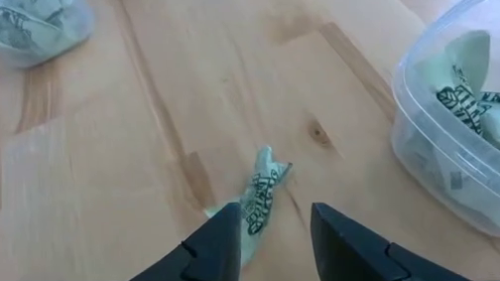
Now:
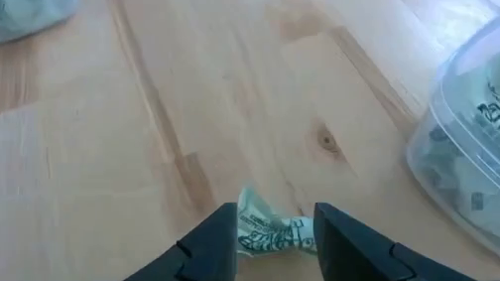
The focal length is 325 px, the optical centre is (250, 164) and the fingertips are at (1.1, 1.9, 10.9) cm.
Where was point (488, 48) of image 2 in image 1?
[451, 33]
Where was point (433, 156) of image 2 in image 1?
[415, 140]
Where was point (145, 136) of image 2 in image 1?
[152, 139]
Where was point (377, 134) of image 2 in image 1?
[366, 124]
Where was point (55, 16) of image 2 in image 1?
[73, 40]
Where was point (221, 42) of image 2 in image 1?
[219, 48]
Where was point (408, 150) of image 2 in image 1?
[392, 136]
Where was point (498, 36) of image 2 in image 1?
[461, 20]
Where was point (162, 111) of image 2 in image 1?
[166, 116]
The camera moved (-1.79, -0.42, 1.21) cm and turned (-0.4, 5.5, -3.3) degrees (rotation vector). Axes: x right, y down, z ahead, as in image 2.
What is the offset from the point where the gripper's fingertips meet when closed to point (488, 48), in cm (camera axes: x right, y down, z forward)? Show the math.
Match in image 1: (451, 33)
Lens distortion: small
Without the rotation = (451, 33) rotated by (0.4, -5.5, 3.3) degrees = (417, 48)
Disparity in x = 417 - 488 = -71 px
Pixels from centre = 417 - 250 = 167 px
Depth = (focal length × move right - pixels from centre × move ahead) / disparity = (325 × (-1.79) - 167 × 1.21) / (-71) = (-581.75 - 202.07) / (-71) = -783.82 / (-71) = 11.0 cm
Right of the camera ≈ 8.2 cm
Down from the camera ≈ -4.0 cm
From the fingertips = (right, down, depth) - fingertips = (8.2, -4.0, 11.0) - (1.1, 1.9, 10.9) = (7.1, -5.9, 0.1) cm
If I closed now, would that point be between the fingertips? no
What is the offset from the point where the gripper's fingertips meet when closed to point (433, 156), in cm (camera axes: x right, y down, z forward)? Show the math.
Match in image 1: (415, 140)
Lens distortion: small
Without the rotation = (415, 140) rotated by (0.4, -5.5, 3.3) degrees = (379, 147)
Disparity in x = 379 - 433 = -54 px
Pixels from centre = 379 - 250 = 129 px
Depth = (focal length × move right - pixels from centre × move ahead) / disparity = (325 × (-1.79) - 129 × 1.21) / (-54) = (-581.75 - 156.09) / (-54) = -737.84 / (-54) = 13.7 cm
Right of the camera = (x - centre x) × depth / focal length = (433 - 250) × 13.7 / 325 = 7.7 cm
Down from the camera = (y - centre y) × depth / focal length = (156 - 164) × 13.7 / 325 = -0.3 cm
From the fingertips = (right, down, depth) - fingertips = (7.7, -0.3, 13.7) - (1.1, 1.9, 10.9) = (6.6, -2.2, 2.8) cm
If I closed now, would that point be between the fingertips? no
